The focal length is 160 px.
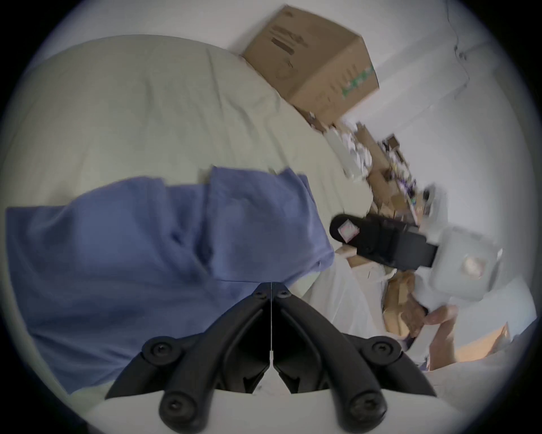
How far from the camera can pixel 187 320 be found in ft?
0.373

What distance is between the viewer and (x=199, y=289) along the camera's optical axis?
0.137m

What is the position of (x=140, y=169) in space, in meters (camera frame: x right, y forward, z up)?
(-0.150, 0.140, 0.056)

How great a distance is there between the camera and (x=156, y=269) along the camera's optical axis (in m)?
0.118

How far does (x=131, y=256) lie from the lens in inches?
4.16

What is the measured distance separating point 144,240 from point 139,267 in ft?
0.084

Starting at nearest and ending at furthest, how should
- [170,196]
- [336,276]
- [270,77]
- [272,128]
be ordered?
[170,196] < [336,276] < [272,128] < [270,77]

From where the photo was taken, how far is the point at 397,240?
0.116 metres

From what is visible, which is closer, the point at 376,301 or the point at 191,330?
the point at 191,330

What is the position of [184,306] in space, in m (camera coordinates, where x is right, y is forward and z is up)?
(-0.080, 0.119, -0.081)

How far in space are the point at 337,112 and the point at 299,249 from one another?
1030 millimetres

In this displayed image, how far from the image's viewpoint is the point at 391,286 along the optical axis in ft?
6.069

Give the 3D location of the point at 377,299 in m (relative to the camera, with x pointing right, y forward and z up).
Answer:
(1.390, 1.620, -1.068)

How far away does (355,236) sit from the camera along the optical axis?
0.155m

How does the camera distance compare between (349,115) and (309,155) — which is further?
(349,115)

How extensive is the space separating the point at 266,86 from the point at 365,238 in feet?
2.358

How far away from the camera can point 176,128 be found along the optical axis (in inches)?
7.49

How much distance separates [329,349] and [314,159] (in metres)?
0.491

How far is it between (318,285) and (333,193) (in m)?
0.287

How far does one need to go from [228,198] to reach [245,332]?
16.2cm

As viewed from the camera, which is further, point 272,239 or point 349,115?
point 349,115

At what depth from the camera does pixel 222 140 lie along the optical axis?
0.240m

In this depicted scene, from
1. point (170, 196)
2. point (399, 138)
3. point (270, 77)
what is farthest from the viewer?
point (399, 138)
